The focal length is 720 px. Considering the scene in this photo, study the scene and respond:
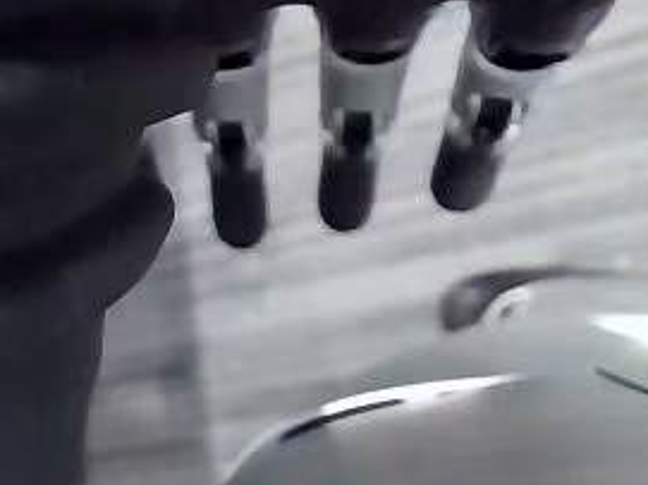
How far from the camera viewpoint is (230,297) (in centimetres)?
65.6

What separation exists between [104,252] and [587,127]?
0.562 metres

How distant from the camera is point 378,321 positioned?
0.607 metres

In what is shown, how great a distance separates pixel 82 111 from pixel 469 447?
11.1 centimetres

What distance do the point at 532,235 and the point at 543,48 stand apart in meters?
0.473

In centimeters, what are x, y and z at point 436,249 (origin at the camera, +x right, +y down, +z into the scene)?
(9.1, 0.7, 59.6)

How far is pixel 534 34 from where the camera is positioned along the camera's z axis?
11.8cm

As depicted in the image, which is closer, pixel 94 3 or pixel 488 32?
pixel 94 3

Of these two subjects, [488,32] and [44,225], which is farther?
[488,32]

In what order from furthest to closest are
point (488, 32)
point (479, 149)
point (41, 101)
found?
point (479, 149), point (488, 32), point (41, 101)

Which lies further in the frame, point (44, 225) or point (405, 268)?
point (405, 268)

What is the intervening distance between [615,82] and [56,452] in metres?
0.573

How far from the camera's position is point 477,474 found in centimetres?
13.2

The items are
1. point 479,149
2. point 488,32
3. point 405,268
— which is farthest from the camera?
point 405,268

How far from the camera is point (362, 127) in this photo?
0.159m

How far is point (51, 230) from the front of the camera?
6.0 cm

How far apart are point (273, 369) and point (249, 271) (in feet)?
0.297

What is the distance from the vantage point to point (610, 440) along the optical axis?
13.5 centimetres

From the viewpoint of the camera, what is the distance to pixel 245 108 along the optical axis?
0.462 feet

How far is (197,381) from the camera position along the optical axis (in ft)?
2.163

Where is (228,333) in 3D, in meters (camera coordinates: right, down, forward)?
(-0.087, 0.083, 0.654)

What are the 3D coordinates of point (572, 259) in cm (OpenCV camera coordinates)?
(19.2, 1.4, 57.0)
